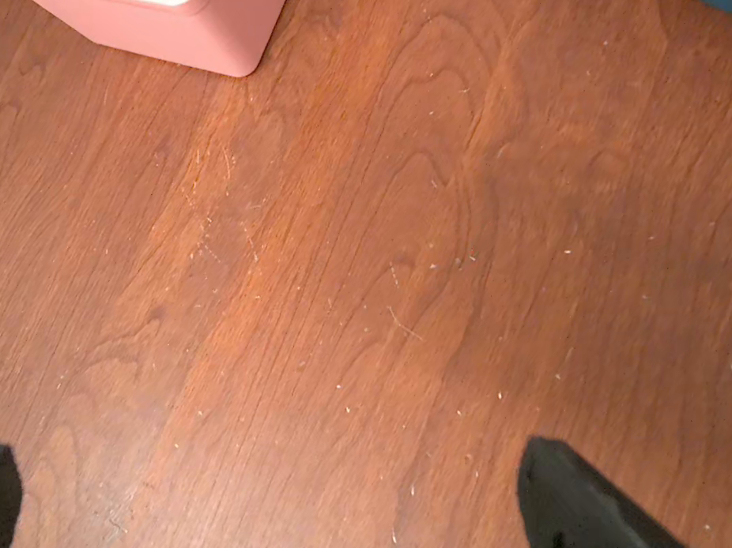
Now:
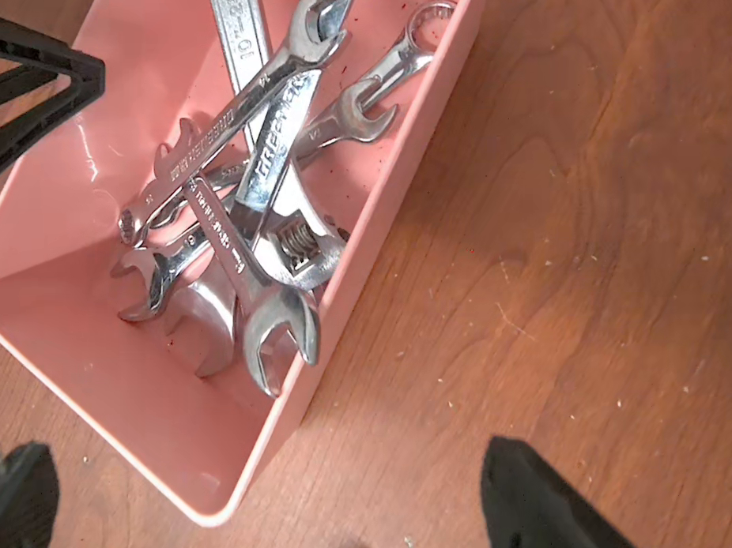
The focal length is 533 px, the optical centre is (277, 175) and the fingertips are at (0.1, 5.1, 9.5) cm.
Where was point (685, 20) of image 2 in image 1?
[539, 46]
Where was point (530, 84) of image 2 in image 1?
[413, 108]
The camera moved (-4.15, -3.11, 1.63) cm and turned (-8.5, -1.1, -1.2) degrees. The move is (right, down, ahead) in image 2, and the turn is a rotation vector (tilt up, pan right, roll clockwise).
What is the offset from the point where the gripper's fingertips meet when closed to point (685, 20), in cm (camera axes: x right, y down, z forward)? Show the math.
Same point in image 1: (539, 46)
Lens distortion: small
Corrected for the turn = (539, 46) rotated by (8.5, 1.1, 1.2) degrees = (569, -37)
Parallax in x = 569 - 685 = -116 px
Pixels from centre = 569 - 277 = 292 px
Depth = (focal length · move right - pixels from centre · move ahead) / parallax = (533 · (-4.15) - 292 · 1.63) / (-116) = (-2211.95 - 475.96) / (-116) = -2687.91 / (-116) = 23.2 cm
Right of the camera ≈ 17.8 cm
Down from the camera ≈ -6.3 cm
Offset = (right, down, depth) - fingertips = (17.8, -6.3, 23.2) - (0.1, 5.1, 9.5) = (17.7, -11.4, 13.7) cm
Between the fingers? no
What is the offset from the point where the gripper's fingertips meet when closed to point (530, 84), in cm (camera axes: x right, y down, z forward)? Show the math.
Same point in image 1: (413, 108)
Lens distortion: small
Corrected for the turn = (413, 108) rotated by (8.5, 1.1, 1.2) degrees = (431, 28)
Parallax in x = 431 - 530 = -99 px
Pixels from centre = 431 - 277 = 154 px
Depth = (focal length · move right - pixels from centre · move ahead) / parallax = (533 · (-4.15) - 154 · 1.63) / (-99) = (-2211.95 - 251.02) / (-99) = -2462.97 / (-99) = 24.9 cm
Right of the camera ≈ 11.8 cm
Down from the camera ≈ -4.0 cm
Offset = (right, down, depth) - fingertips = (11.8, -4.0, 24.9) - (0.1, 5.1, 9.5) = (11.7, -9.1, 15.4) cm
Between the fingers? no
